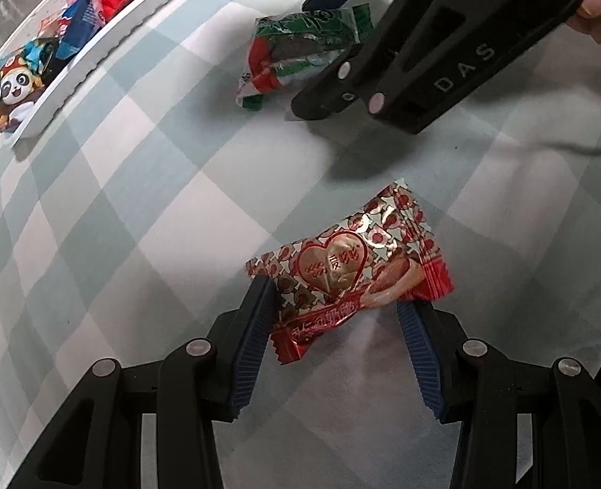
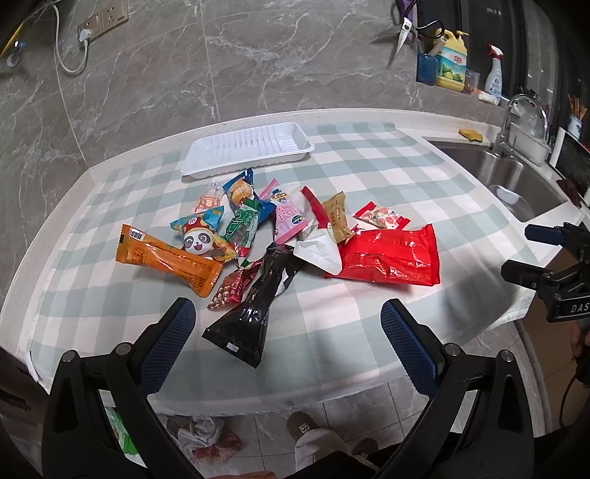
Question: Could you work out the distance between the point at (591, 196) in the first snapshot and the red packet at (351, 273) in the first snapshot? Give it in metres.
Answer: About 0.127 meters

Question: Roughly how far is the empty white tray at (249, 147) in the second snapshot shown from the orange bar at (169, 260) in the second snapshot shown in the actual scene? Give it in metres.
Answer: About 0.394 meters

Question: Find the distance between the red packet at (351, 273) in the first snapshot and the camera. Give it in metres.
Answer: About 0.108 meters

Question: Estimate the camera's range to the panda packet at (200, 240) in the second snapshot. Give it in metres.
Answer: About 0.257 meters

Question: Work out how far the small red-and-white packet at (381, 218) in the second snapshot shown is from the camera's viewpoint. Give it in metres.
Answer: About 0.302 meters

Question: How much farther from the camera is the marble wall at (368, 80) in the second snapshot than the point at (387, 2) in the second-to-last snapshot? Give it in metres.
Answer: 0.411 meters

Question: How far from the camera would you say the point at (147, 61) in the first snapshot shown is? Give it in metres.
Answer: About 0.204 meters

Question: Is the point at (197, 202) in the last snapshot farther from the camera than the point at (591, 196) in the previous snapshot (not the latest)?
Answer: Yes

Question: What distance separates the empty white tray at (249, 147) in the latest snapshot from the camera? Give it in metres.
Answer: About 0.531 meters

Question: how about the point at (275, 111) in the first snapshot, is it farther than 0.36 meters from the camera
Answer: No

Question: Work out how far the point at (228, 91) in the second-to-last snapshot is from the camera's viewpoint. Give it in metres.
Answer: About 0.175 meters

